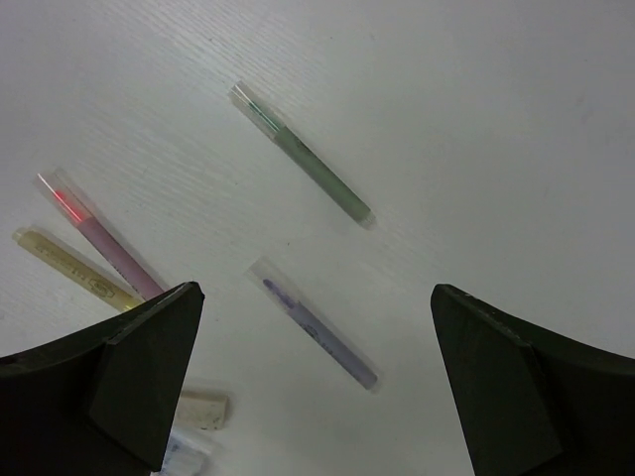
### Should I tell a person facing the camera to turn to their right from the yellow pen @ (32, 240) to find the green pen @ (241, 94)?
no

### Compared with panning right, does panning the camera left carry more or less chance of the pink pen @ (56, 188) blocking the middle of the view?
more

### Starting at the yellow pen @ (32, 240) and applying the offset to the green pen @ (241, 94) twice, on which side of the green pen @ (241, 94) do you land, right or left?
right

